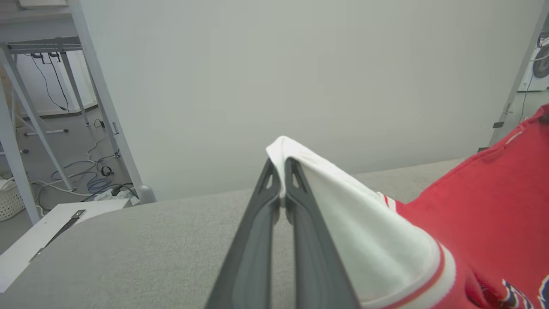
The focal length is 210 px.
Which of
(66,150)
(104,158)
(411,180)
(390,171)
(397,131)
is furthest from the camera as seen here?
(66,150)

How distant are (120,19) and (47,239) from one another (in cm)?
66.5

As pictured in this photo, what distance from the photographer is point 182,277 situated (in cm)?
26.1

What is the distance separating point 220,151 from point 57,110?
2.672 meters

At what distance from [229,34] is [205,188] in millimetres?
466

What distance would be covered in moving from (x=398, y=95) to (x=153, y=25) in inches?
26.35

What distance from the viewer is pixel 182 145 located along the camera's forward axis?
2.024ft

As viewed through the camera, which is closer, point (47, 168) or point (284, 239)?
point (284, 239)

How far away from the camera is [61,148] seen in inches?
63.85

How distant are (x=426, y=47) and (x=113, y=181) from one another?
1.523m

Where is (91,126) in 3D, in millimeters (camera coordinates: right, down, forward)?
(-1865, -203, 2068)

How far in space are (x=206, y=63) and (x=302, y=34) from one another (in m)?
0.249

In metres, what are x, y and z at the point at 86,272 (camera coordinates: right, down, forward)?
(-0.259, 0.175, 0.273)

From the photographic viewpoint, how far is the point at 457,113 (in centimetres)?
65.1

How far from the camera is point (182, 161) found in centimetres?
64.0

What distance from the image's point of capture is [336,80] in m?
0.574

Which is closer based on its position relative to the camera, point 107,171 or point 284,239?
point 284,239

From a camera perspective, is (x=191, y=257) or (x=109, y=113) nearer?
(x=191, y=257)

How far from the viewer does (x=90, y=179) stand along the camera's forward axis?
1.194m

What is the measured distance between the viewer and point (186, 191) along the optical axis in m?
0.691

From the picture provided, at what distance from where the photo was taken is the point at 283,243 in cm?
28.9

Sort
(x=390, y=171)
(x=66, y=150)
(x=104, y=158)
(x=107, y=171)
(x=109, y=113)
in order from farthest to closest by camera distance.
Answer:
(x=66, y=150) → (x=104, y=158) → (x=107, y=171) → (x=109, y=113) → (x=390, y=171)

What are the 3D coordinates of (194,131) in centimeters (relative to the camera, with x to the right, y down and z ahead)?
(-23.0, -4.4, 59.9)
